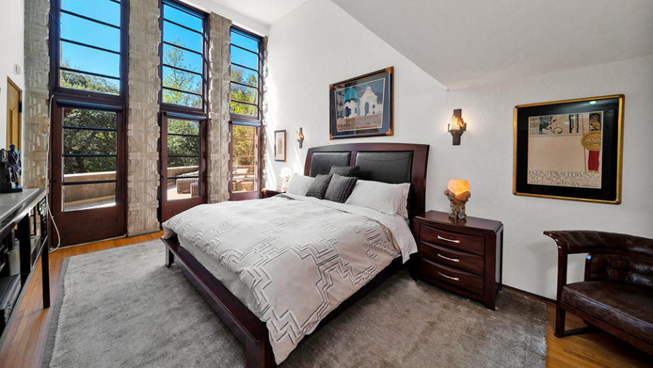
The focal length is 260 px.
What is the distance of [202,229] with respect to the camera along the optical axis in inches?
86.5

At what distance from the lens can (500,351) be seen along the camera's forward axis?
1653 mm

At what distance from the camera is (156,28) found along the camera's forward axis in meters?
4.06

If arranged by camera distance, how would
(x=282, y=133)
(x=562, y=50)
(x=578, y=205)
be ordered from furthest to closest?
(x=282, y=133)
(x=578, y=205)
(x=562, y=50)

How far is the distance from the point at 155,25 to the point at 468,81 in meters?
4.63

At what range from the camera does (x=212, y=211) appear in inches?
102

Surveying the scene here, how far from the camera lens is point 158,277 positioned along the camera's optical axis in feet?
8.57

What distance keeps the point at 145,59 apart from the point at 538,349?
565 cm

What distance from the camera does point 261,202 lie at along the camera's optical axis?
3178mm

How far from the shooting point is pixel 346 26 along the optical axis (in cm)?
392

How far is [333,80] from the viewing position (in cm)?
411

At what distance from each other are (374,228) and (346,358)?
102 centimetres

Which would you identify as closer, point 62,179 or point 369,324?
point 369,324

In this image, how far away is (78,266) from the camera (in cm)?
286

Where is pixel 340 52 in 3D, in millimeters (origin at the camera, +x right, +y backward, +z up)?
(214, -4012, 2055)

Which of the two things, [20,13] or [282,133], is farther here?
[282,133]

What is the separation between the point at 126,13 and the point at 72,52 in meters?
0.96

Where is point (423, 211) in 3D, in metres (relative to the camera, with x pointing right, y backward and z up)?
(1.12, -2.96, -0.32)

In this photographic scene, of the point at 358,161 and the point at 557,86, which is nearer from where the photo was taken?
the point at 557,86

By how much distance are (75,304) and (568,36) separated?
4081mm

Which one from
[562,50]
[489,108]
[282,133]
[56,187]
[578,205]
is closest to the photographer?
[562,50]

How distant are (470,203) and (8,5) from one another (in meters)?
5.02

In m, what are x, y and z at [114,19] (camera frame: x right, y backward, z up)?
(-3.16, -3.80, 2.44)
